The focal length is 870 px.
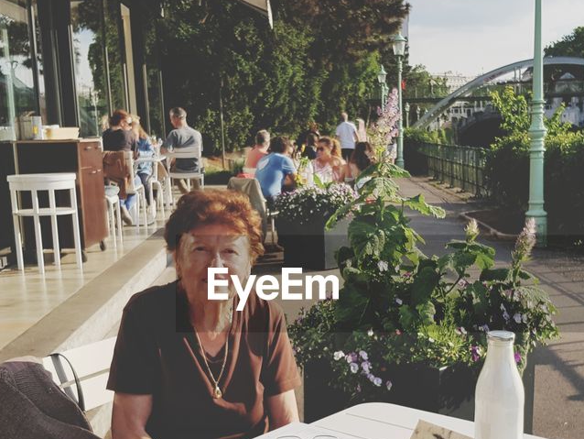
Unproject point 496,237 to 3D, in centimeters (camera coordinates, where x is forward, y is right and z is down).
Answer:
(1319, 313, 28)

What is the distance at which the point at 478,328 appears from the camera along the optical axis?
3498mm

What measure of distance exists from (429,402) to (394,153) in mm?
1823

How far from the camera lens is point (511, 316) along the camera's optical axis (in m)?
3.54

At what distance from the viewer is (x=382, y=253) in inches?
142

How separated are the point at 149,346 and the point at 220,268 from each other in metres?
0.31

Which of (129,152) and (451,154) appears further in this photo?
(451,154)

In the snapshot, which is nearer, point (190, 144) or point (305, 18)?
point (190, 144)

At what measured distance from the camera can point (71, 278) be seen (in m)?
7.36

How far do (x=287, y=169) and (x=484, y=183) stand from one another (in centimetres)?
829

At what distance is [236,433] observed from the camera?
2.59 m

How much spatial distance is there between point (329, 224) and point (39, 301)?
9.53 feet

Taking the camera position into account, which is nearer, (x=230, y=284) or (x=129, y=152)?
(x=230, y=284)

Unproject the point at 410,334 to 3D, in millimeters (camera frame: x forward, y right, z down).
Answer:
(3384, 466, 450)

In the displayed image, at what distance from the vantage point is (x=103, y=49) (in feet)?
43.9

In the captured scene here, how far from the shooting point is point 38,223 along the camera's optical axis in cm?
739

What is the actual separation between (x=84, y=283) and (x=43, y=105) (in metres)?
3.33

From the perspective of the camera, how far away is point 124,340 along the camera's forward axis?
8.34 feet

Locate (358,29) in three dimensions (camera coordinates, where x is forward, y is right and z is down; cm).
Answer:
(3068, 233, -653)

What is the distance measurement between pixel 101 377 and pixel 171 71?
26.5 m

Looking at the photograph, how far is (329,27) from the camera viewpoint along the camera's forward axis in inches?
1213

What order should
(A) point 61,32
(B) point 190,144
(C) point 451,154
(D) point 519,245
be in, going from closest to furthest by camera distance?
(D) point 519,245, (A) point 61,32, (B) point 190,144, (C) point 451,154

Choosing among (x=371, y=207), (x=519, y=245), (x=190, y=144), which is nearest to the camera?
(x=519, y=245)
